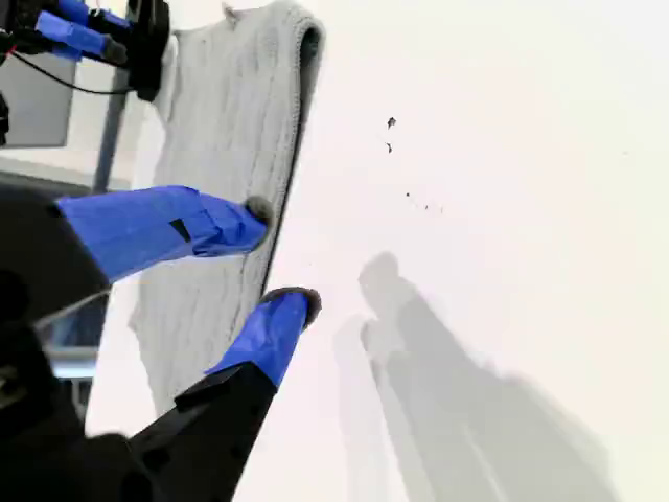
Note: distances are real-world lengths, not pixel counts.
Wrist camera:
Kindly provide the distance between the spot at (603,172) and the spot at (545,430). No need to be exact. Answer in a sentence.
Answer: The spot at (603,172) and the spot at (545,430) sit about 59 mm from each other.
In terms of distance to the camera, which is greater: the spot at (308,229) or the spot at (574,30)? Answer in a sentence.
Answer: As for the spot at (308,229) and the spot at (574,30), the farther away is the spot at (308,229).
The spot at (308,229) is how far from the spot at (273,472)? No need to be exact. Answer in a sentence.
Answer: A straight line from the spot at (273,472) to the spot at (308,229) would be 101 mm long.
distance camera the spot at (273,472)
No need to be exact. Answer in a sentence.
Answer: The depth of the spot at (273,472) is 195 mm.
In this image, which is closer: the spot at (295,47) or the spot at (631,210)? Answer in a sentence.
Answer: Between the spot at (295,47) and the spot at (631,210), the one that comes first in depth is the spot at (631,210).
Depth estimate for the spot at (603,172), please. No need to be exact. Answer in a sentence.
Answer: The depth of the spot at (603,172) is 104 mm.
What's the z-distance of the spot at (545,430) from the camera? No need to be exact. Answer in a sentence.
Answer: The depth at the spot at (545,430) is 108 mm.
